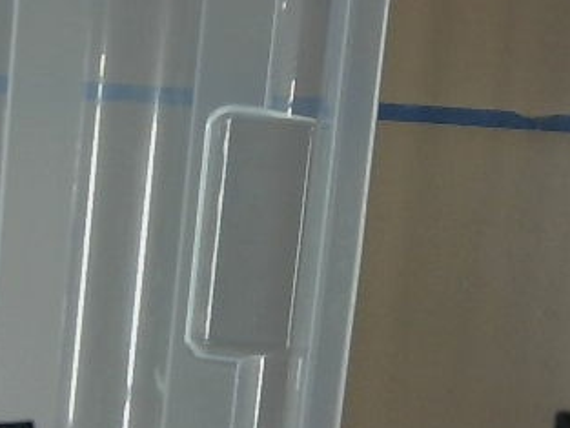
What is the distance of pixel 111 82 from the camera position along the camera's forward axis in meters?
0.46

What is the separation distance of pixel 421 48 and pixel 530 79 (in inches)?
2.50

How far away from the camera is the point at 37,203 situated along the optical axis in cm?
46.3

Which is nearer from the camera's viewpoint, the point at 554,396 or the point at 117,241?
the point at 117,241

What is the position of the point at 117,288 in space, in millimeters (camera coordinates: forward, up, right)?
(476, -42, -94)

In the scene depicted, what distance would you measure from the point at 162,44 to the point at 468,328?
236mm

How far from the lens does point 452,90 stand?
1.551ft

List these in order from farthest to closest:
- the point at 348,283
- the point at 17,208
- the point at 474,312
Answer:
1. the point at 474,312
2. the point at 17,208
3. the point at 348,283

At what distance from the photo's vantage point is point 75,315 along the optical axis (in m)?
0.48

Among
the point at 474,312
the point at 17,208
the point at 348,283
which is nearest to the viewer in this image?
the point at 348,283

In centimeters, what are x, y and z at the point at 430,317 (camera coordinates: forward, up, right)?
(49.5, -5.8, 8.2)

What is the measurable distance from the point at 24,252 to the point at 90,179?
5.5 centimetres

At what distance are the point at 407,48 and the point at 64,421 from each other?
28.5 cm

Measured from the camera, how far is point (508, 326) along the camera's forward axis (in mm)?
500

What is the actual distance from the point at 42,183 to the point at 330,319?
8.54 inches

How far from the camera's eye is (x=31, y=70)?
449 millimetres

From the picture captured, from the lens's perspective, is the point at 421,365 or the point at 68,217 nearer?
the point at 68,217

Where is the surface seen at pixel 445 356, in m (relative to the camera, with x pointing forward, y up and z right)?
(0.500, -0.080, 0.091)

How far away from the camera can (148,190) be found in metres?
0.47

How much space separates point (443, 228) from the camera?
1.596ft

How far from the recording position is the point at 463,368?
502 mm

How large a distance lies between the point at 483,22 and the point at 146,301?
24.3cm
